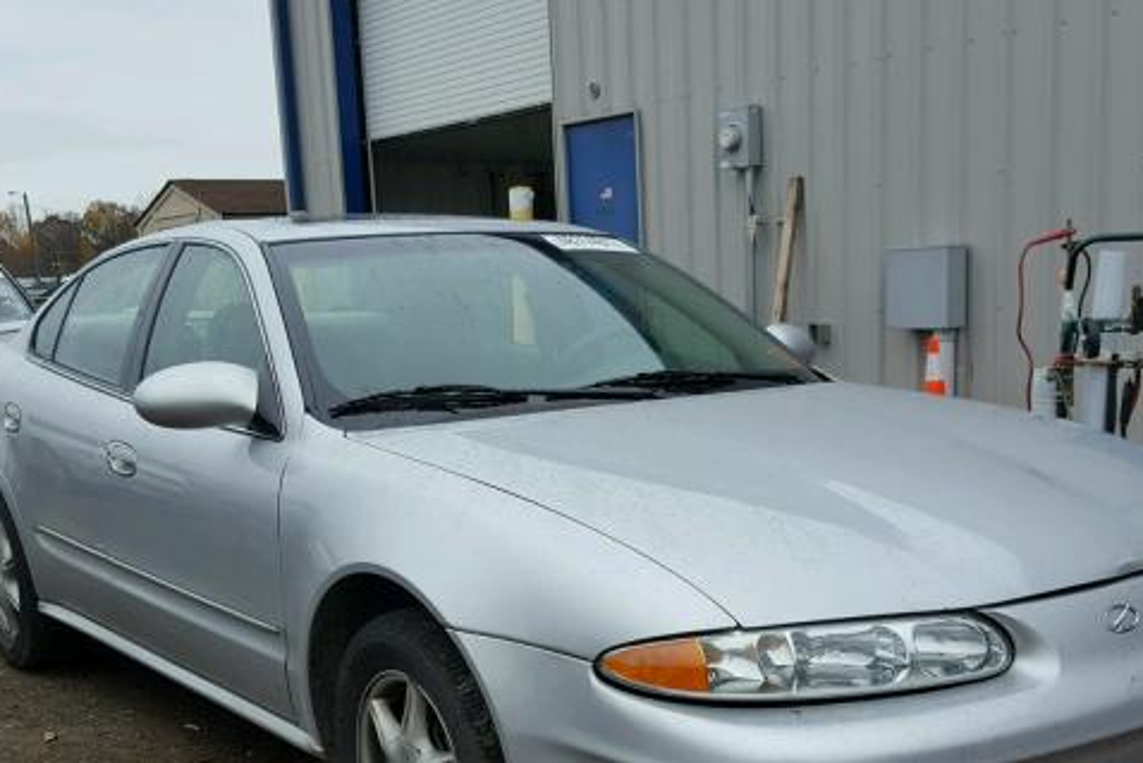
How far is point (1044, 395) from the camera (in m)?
5.668
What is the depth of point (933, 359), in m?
8.809
